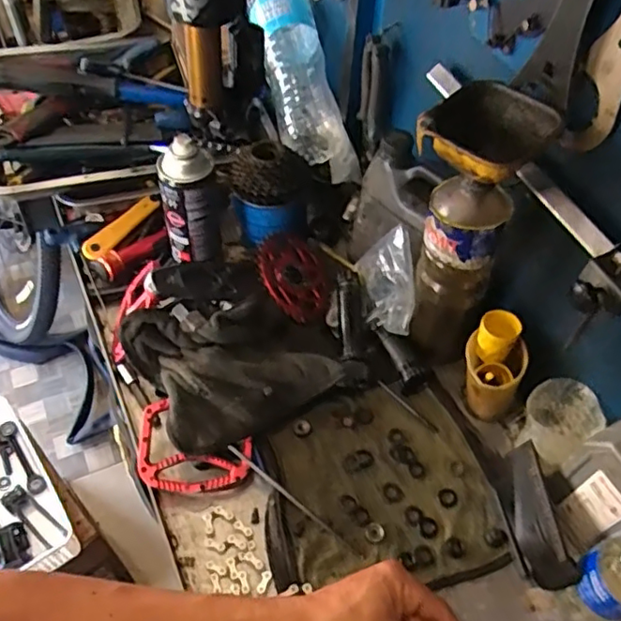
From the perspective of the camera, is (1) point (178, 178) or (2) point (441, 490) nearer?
(2) point (441, 490)

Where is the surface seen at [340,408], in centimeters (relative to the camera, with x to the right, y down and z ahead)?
(3.4, 10.9, 66.3)

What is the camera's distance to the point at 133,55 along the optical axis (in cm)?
93.2

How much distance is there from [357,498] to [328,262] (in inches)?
13.28

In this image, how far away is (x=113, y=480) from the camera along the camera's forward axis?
59.58 inches

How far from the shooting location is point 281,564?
22.19 inches

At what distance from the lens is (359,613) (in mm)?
413

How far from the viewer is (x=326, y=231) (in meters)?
0.839

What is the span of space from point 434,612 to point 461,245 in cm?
31.0

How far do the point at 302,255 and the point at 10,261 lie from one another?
55.20 inches

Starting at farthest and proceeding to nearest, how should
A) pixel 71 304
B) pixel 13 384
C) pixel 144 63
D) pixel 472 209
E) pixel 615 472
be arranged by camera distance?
pixel 71 304 > pixel 13 384 > pixel 144 63 > pixel 472 209 > pixel 615 472

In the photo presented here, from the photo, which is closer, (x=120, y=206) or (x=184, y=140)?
(x=184, y=140)

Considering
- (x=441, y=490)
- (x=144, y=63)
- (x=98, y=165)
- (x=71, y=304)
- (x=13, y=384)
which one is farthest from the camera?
(x=71, y=304)

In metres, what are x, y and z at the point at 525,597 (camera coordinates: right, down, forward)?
(0.207, 0.276, 0.566)

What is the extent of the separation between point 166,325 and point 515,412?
15.79 inches

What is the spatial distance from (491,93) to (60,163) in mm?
551

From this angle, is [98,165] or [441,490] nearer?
[441,490]

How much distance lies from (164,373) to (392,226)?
0.301 metres

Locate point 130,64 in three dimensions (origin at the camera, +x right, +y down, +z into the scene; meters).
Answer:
(-0.267, -0.364, 0.918)

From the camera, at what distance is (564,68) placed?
0.484 m

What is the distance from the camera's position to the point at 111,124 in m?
0.841

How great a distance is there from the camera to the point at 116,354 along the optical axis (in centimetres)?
68.3

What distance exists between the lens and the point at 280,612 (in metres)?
0.415
